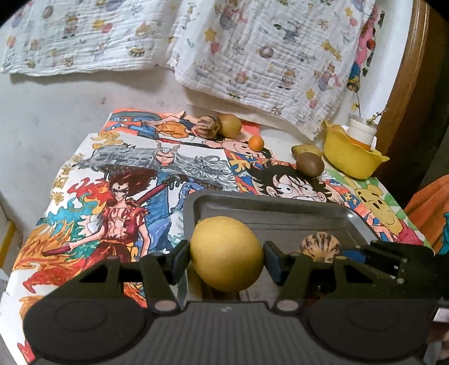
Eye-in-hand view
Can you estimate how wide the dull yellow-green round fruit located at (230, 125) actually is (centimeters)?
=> Roughly 4.9 centimeters
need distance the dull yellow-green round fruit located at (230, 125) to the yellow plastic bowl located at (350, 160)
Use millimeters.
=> Roughly 322 millimeters
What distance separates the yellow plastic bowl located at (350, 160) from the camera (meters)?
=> Roughly 0.466 meters
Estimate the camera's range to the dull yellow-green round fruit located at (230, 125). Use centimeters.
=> Roughly 44.1 centimeters
